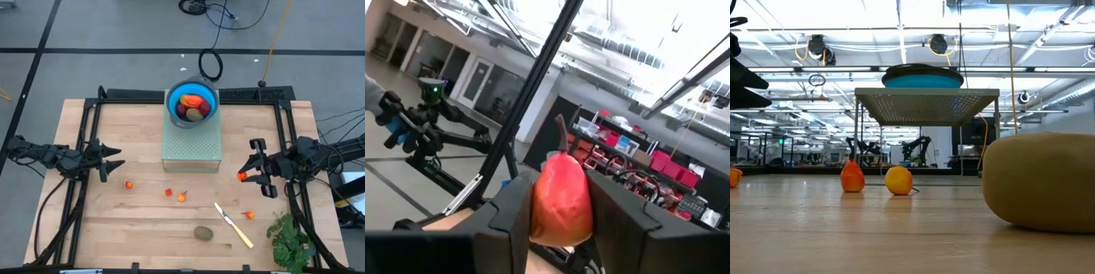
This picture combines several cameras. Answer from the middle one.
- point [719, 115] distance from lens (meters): 4.33
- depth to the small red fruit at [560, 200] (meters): 0.09
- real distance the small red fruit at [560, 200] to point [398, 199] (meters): 2.39
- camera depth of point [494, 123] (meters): 5.26
